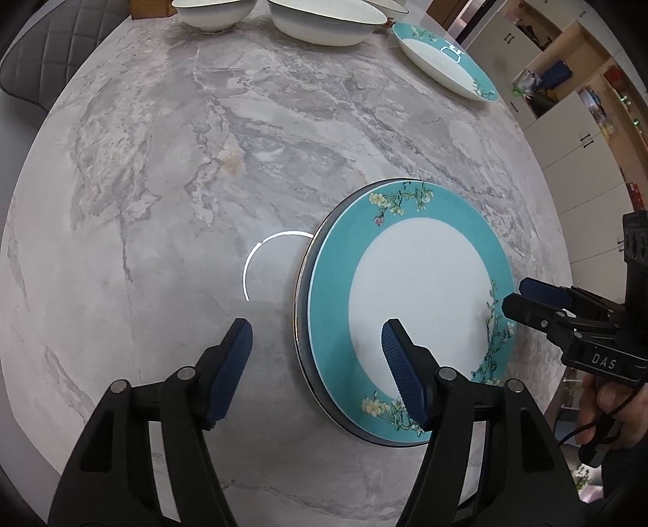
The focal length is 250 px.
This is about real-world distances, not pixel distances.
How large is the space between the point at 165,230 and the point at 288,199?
0.090 metres

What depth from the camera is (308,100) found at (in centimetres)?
20.2

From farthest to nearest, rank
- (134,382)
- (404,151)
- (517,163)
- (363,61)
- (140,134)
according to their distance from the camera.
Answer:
(517,163), (363,61), (404,151), (140,134), (134,382)

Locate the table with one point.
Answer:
(202,161)

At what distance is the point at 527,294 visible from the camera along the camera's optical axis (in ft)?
0.531

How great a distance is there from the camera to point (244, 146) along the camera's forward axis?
177mm

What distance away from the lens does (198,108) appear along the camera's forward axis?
17.7cm

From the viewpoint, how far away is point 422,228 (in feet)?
0.573

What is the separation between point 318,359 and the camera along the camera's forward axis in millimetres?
121

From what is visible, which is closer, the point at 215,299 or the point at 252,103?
the point at 215,299

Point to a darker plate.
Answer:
[301,292]

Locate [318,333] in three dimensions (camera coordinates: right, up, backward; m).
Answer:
(0.001, -0.037, -0.125)

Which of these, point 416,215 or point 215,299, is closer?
point 215,299

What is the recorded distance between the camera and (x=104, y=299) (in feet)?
0.421

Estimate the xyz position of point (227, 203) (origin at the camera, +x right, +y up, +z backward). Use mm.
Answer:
(-61, 40, -164)

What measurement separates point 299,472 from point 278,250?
0.159 metres

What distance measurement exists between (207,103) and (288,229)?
0.146 m

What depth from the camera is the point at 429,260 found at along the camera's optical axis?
17.3 centimetres

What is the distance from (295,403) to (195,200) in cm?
15.2
